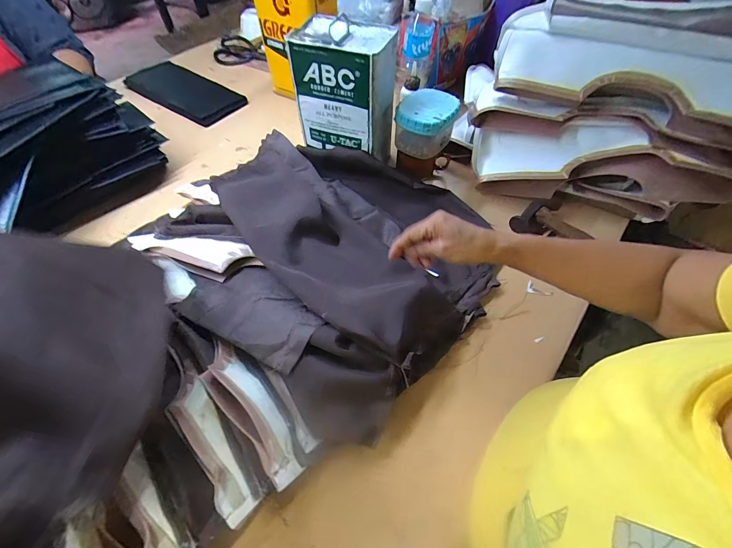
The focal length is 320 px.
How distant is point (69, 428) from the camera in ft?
0.561

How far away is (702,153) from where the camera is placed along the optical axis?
0.486 m

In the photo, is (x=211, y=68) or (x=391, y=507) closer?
(x=391, y=507)

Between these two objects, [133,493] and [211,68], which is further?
[211,68]

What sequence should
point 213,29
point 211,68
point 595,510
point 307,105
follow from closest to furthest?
point 595,510 → point 307,105 → point 211,68 → point 213,29

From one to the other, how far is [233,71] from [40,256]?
32.91 inches

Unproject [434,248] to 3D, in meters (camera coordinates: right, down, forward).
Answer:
(0.078, -0.029, 0.368)

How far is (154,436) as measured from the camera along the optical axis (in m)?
0.355

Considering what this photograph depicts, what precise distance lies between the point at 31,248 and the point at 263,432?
259mm

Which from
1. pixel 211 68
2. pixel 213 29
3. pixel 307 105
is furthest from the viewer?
pixel 213 29

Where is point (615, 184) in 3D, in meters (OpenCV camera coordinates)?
(0.456, -0.163, 0.593)

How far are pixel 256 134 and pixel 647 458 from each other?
78.6 centimetres

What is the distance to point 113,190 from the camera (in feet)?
2.095

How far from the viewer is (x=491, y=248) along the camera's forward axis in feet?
1.157

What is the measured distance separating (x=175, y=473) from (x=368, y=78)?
0.569m

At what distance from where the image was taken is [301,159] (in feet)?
2.051

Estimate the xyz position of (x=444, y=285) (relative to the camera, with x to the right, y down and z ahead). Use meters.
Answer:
(0.117, 0.017, 0.484)

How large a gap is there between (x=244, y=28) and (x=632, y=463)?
1.277 meters

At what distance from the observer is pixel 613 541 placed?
170 mm

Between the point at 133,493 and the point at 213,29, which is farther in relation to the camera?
the point at 213,29

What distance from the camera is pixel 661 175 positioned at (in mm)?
527

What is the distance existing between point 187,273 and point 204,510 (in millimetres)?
309

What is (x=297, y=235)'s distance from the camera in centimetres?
47.7
